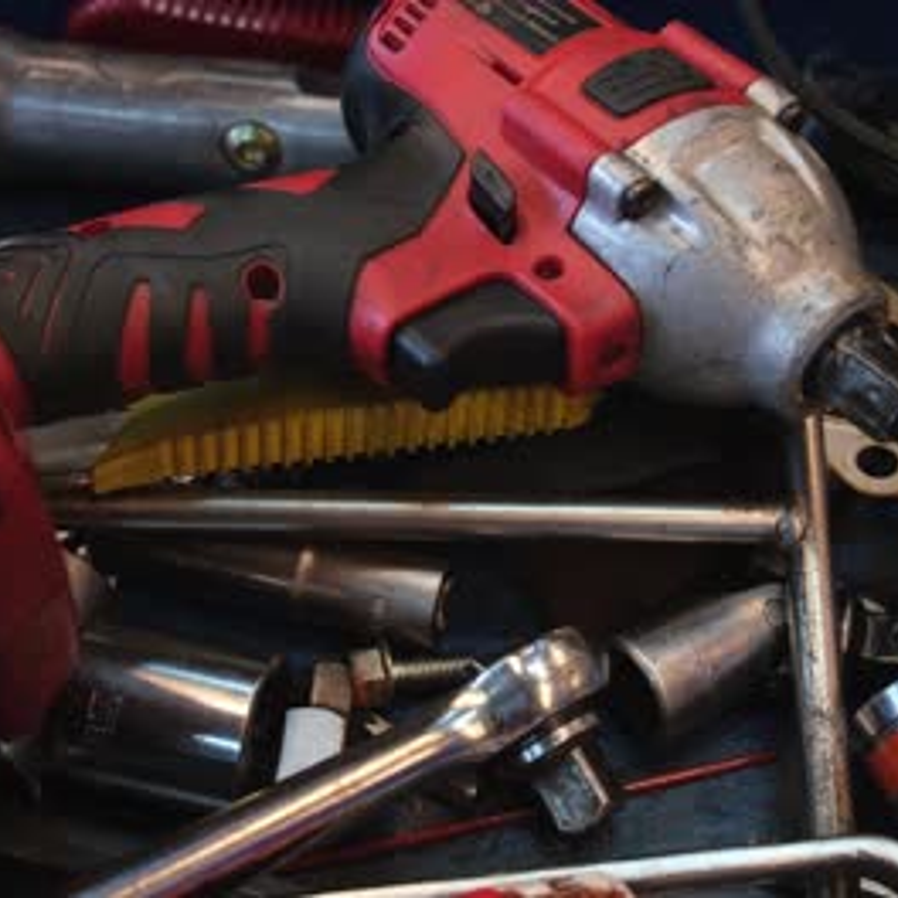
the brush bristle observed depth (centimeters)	69.6
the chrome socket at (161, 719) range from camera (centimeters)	64.9
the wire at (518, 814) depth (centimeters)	68.6
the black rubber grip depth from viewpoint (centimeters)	65.7
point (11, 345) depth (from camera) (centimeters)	62.9
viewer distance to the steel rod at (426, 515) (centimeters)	68.6
